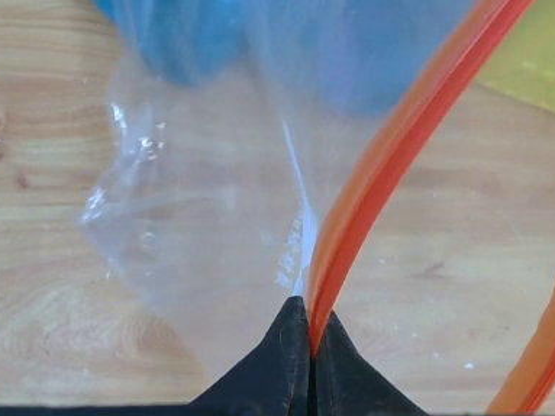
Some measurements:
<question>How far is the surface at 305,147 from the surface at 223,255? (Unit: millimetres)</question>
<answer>83 millimetres.</answer>
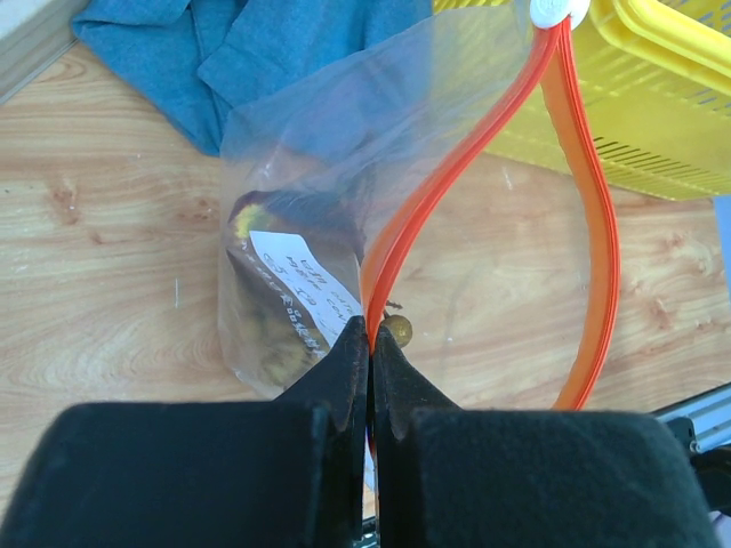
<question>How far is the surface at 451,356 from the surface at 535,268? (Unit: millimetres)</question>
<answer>142 millimetres.</answer>
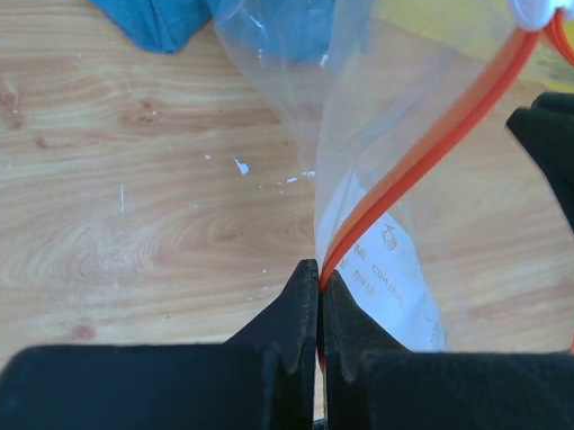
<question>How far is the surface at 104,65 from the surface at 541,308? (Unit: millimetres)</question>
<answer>460 millimetres.</answer>
